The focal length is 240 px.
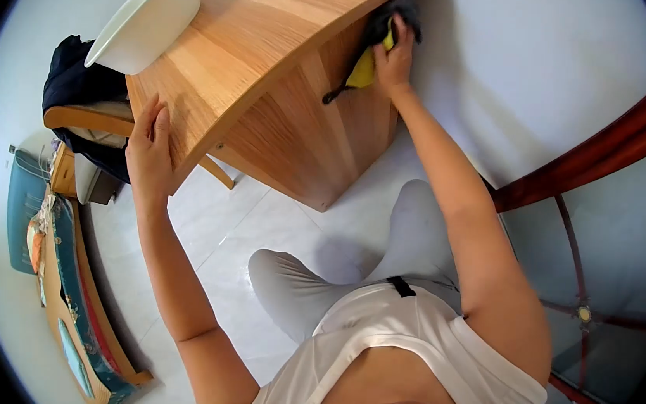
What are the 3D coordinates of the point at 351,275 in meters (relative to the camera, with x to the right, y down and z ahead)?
(0.108, 0.284, 0.883)

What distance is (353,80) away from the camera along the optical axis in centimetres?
36.1

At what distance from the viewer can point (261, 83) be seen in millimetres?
254

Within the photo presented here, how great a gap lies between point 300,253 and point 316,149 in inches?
21.73

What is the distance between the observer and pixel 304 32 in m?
0.242

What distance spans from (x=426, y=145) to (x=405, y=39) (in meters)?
0.184

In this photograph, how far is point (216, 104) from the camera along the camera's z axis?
0.249 metres

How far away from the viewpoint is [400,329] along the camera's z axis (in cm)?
26.5

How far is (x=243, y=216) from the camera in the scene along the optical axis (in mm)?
1059

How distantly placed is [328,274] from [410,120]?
694 mm

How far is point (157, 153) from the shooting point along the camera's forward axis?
0.730 ft

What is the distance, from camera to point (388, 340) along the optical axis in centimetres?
26.4

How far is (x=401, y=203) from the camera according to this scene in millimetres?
639

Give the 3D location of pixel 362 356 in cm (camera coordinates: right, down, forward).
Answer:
(5.1, 21.1, 27.0)

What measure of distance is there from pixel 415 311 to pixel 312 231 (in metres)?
0.698

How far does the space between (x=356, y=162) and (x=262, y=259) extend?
43.5cm

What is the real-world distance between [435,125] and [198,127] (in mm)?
346

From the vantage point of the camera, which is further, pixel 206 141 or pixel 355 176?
pixel 355 176

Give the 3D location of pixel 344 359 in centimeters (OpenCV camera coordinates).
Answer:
(2.6, 20.3, 25.6)
